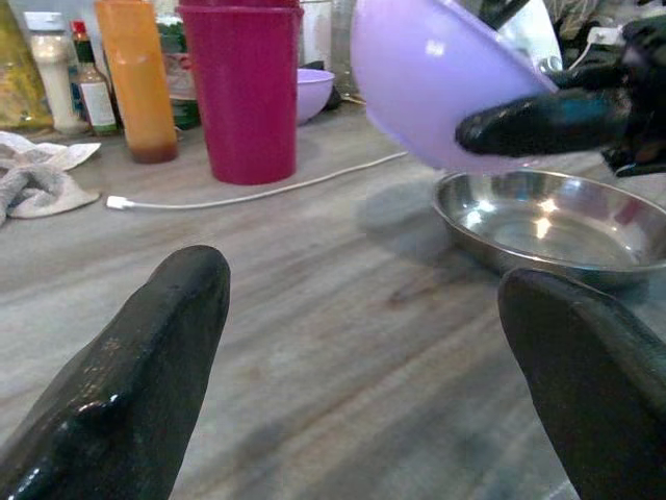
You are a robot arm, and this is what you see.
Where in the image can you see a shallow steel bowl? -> (520, 221)
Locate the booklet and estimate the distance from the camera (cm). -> I can't find the booklet in this picture.
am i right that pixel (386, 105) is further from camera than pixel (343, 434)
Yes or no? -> yes
